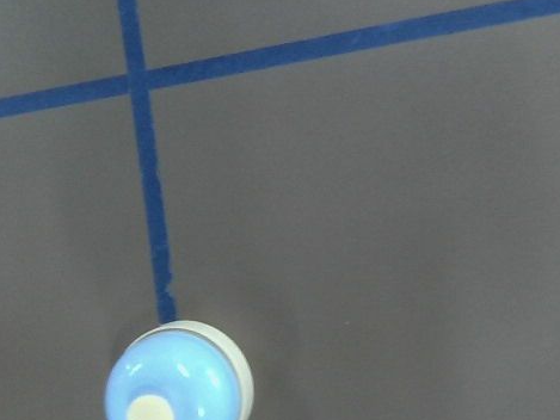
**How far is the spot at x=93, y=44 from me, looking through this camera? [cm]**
26.3

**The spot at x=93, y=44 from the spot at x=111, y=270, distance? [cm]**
10.6

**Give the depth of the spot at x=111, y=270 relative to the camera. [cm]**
26.1

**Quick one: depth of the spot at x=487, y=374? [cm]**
22.8

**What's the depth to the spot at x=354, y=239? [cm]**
23.7

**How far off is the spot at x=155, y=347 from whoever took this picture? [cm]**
23.6

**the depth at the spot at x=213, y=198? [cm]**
25.0

